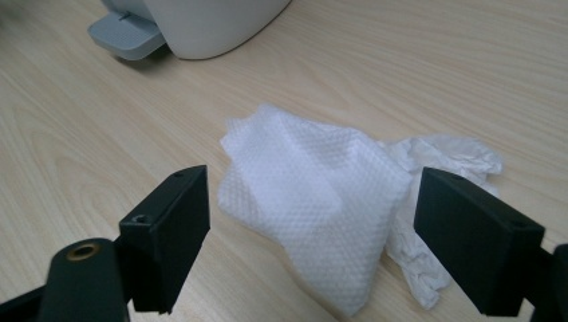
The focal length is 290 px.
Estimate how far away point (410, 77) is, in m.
0.231
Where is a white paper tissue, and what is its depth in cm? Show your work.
Position in the image: (320, 184)
Edges: (335, 305), (364, 134)
Span in the image = √((364 − 335)² + (305 − 134)²) = 173 px
True span ≈ 9.3 cm
Distance = focal length × true span / span in the image = 290 × 9.3 / 173 = 15.6 cm
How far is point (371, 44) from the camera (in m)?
0.255
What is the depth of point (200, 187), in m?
0.089
